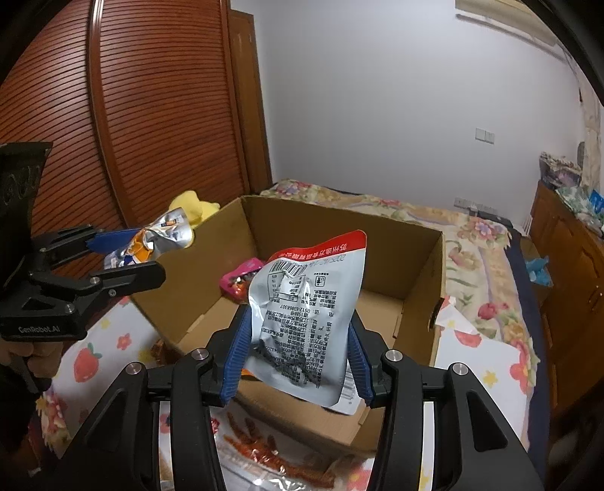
Tell me the distance between the camera and the spot at <371, 348>. Report lengths in inches. 3.2
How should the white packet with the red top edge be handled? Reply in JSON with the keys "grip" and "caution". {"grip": "hold it gently from both sides", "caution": "avoid squeezing hard, as the packet could burst or tear"}
how far between the silver-orange pouch at <162, 238> and the spot at <387, 180>
Report lengths in inches. 79.3
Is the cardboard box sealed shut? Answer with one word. No
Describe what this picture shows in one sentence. A black gripper with blue finger pads holds a white packet with a red top edge over an open cardboard box in a bedroom, while another gripper at the left holds a shiny silver-and-orange packet.
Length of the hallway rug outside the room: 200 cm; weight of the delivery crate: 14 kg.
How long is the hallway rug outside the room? The hallway rug is 200 cm long.
how far away is the open cardboard box at <423, 294> from the floral bedspread at <467, 274>
Report lengths in inches. 27.9
